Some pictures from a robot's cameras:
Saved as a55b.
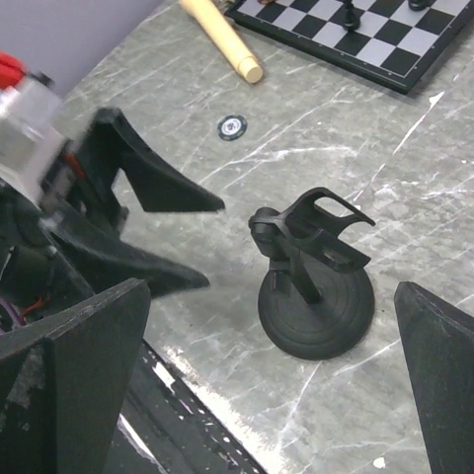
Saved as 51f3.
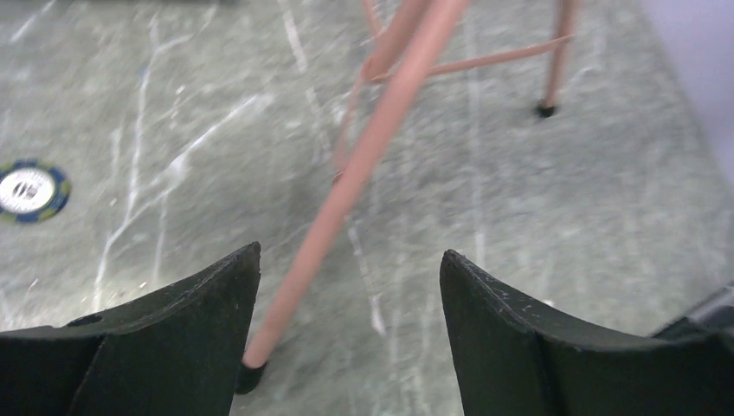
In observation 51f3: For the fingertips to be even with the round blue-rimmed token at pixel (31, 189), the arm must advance 7 centimetres.
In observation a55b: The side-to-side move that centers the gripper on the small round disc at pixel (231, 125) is 7 centimetres to the left.
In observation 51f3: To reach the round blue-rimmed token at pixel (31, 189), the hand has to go left.
